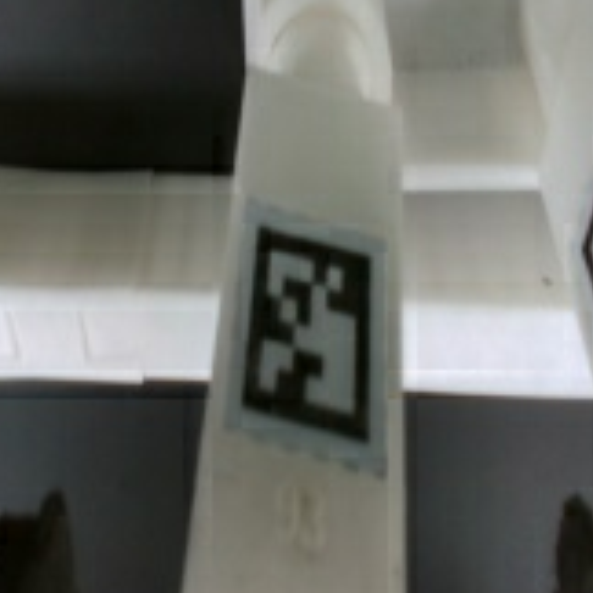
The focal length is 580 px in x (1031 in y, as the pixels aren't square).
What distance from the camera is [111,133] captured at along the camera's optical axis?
6.70 inches

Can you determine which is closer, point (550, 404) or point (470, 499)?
point (550, 404)

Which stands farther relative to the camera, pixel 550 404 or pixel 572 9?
pixel 550 404

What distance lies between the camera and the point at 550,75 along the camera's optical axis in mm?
138

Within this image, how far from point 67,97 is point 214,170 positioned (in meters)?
0.044

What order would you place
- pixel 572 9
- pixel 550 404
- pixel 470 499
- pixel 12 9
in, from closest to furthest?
pixel 572 9 → pixel 12 9 → pixel 550 404 → pixel 470 499

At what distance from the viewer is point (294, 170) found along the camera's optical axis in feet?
0.343

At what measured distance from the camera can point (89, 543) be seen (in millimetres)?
258

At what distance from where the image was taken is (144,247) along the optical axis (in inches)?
6.36

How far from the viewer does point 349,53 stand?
12.2 cm

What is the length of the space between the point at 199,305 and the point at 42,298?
0.043 metres

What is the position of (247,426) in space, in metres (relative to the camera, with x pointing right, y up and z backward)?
(-0.008, -0.011, -0.089)

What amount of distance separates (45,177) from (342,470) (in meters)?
0.123

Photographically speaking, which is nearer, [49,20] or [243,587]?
[243,587]

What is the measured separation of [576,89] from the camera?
12.5 centimetres

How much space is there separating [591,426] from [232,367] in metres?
0.180

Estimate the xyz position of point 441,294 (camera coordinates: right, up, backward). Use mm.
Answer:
(39, 0, -158)

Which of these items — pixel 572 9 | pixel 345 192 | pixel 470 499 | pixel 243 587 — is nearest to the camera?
pixel 243 587

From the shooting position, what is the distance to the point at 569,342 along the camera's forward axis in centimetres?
16.3

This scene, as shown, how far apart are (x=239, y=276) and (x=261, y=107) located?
0.071ft

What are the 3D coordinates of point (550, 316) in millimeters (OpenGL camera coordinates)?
(69, -3, -159)

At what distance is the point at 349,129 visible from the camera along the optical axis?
10.9cm

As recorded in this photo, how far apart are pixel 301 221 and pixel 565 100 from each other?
6.8 cm
